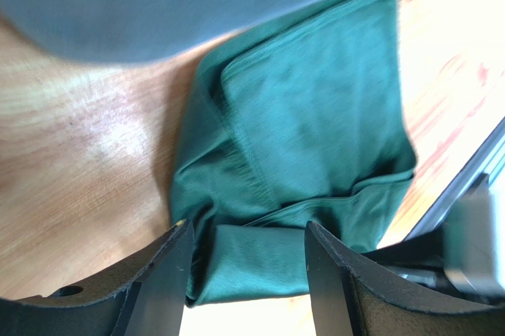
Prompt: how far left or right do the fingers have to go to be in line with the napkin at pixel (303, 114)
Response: About 3.7 centimetres right, I think.

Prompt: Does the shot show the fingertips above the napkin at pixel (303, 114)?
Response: No.

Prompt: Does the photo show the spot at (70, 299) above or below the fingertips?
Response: The spot at (70, 299) appears below the fingertips in the photo.

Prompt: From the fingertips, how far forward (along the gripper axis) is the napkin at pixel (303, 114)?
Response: Estimated 10.9 centimetres.

